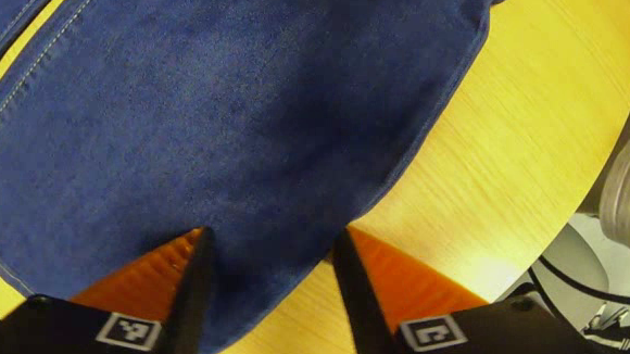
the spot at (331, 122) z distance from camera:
0.14 metres
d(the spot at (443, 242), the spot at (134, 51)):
0.17 metres
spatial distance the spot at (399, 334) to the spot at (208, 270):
0.08 metres
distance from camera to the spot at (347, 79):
0.14 metres
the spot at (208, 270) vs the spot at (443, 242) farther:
the spot at (443, 242)
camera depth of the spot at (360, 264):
0.12 metres
